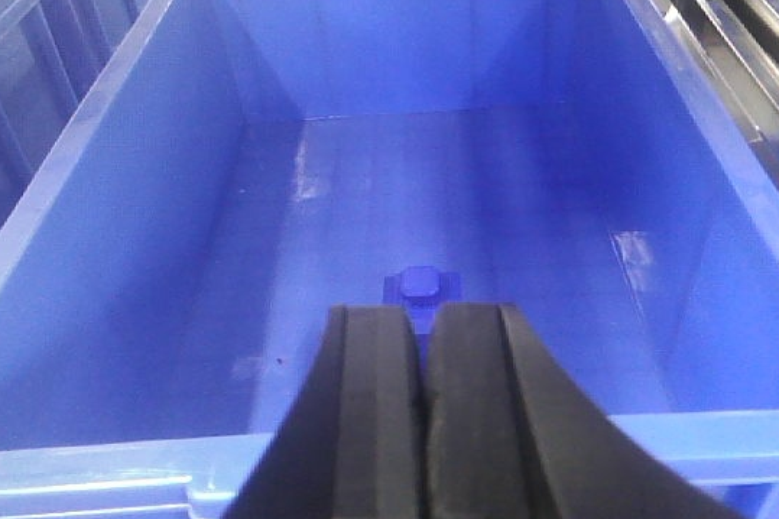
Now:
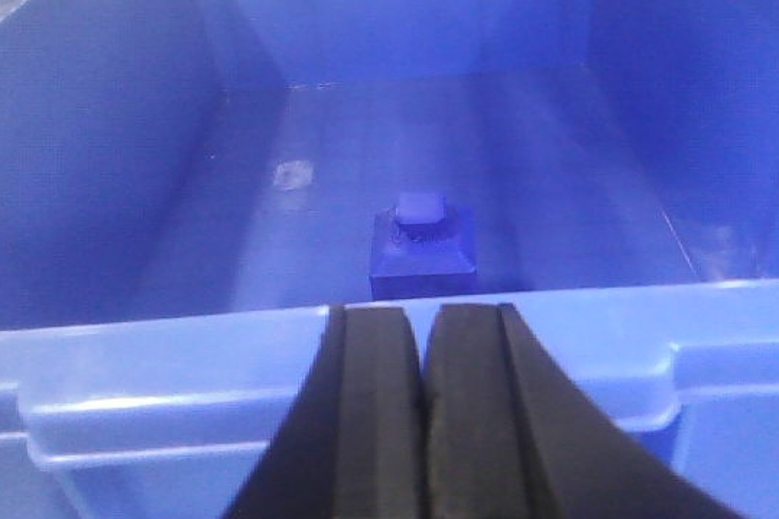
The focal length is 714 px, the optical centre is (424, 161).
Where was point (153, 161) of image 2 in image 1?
[198, 206]
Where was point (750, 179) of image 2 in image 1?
[675, 257]
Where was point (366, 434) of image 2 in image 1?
on the gripper
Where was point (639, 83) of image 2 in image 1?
[604, 141]
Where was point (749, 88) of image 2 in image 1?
[675, 189]
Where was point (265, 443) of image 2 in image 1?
hidden
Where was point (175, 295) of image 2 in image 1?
[222, 324]
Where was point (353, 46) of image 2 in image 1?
[361, 86]
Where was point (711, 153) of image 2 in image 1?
[651, 225]
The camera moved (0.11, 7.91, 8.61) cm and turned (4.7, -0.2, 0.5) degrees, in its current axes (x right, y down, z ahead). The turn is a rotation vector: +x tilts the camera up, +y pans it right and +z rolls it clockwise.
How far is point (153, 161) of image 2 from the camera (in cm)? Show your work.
Match in image 1: (198, 206)
Lens distortion: small
Without the rotation = (198, 206) rotated by (-4.7, 0.2, -0.5) degrees = (199, 267)
Disparity in y = 267 - 161 = 106 px
Pixels from centre = 267 - 161 = 106 px
Depth = (focal length × move down - pixels from centre × move ahead) / disparity = (714 × 7.91 - 106 × 8.61) / 106 = (5647.74 - 912.66) / 106 = 4735.08 / 106 = 44.7 cm
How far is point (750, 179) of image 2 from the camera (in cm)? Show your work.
Match in image 1: (675, 257)
Lens distortion: small
Without the rotation = (675, 257) rotated by (-4.7, 0.2, -0.5) degrees = (683, 315)
Disparity in y = 315 - 179 = 136 px
Pixels from centre = 315 - 161 = 154 px
Depth = (focal length × move down - pixels from centre × move ahead) / disparity = (714 × 7.91 - 154 × 8.61) / 136 = (5647.74 - 1325.94) / 136 = 4321.8 / 136 = 31.8 cm
